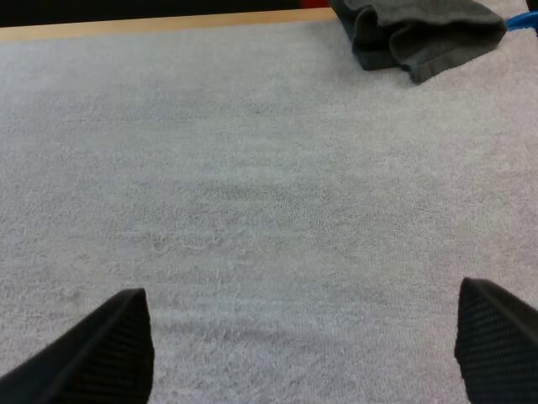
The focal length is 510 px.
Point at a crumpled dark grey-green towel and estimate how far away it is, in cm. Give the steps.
Pixel: (420, 34)
Edge pixels: (351, 42), (498, 42)
Apparent size = 498 - 351 = 147 px
Real size: about 16.2 cm
Distance from the camera = focal length * real size / apparent size = 510 * 16.2 / 147 = 56.2 cm
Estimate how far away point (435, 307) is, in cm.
36.0
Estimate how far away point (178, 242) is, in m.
0.44
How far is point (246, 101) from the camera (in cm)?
56.6
